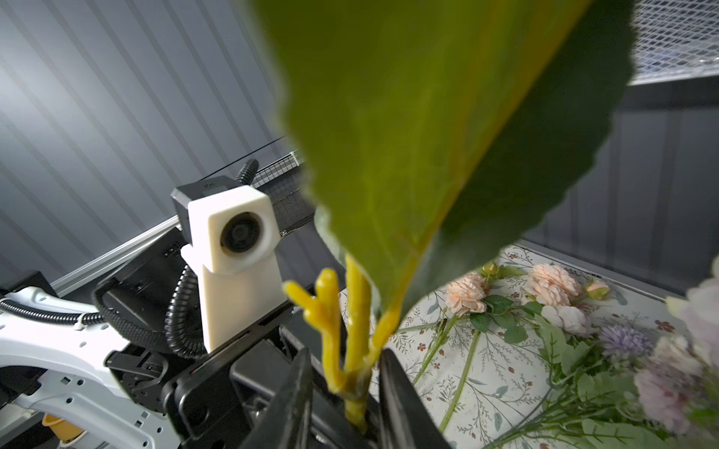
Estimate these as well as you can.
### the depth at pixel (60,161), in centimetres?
About 47.9 centimetres

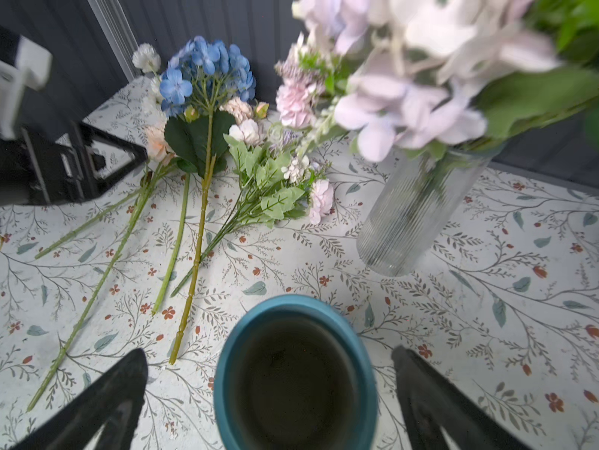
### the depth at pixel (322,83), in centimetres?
About 14.9 centimetres

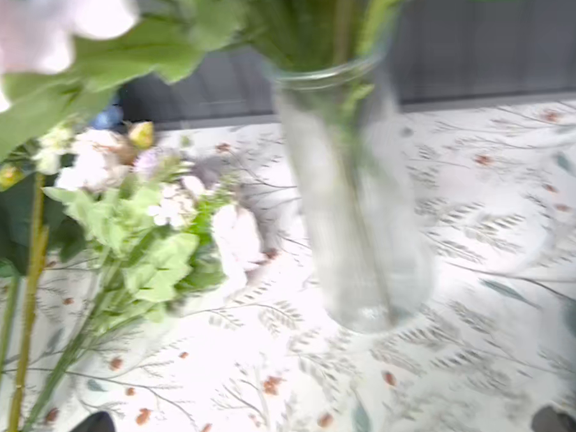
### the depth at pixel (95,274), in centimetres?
About 43.1 centimetres

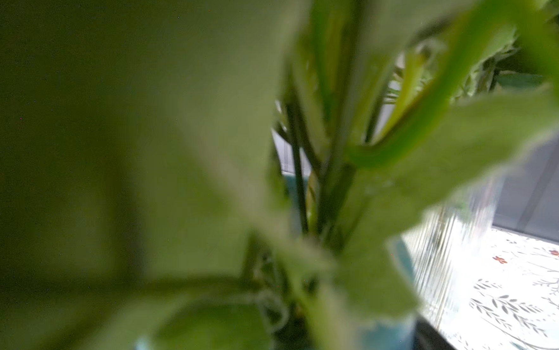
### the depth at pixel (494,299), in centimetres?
About 26.9 centimetres

